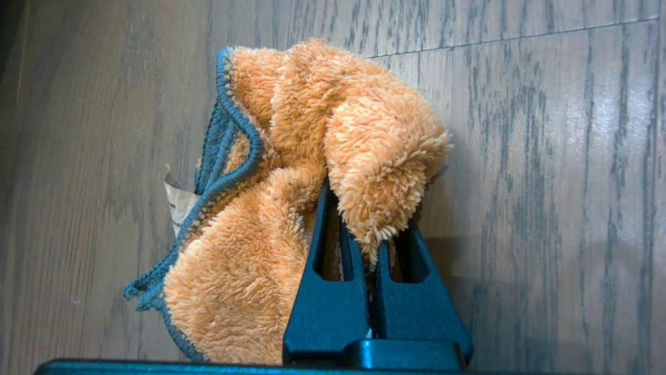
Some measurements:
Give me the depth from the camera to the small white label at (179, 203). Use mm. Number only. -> 176
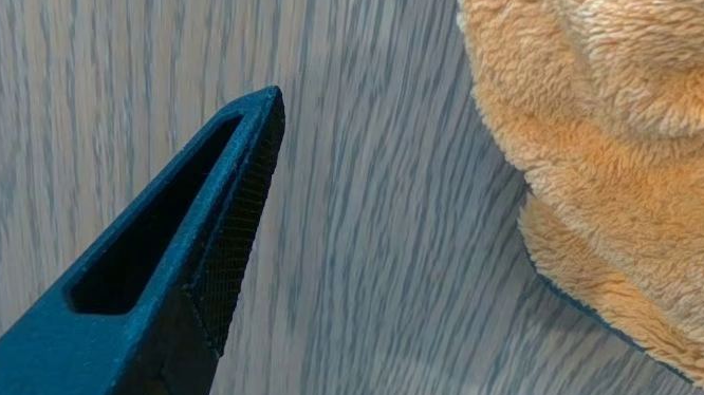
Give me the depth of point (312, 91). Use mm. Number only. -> 187
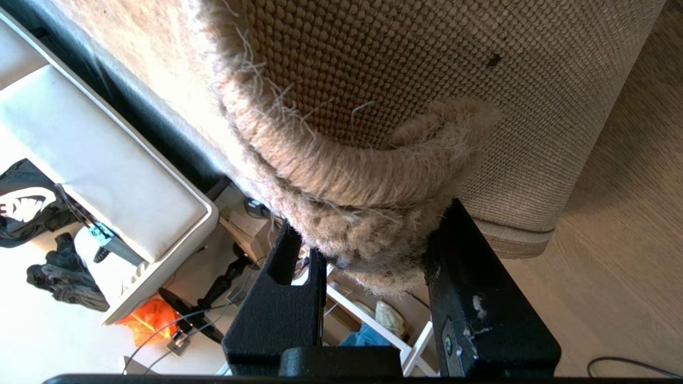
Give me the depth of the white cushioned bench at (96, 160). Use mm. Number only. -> 1043
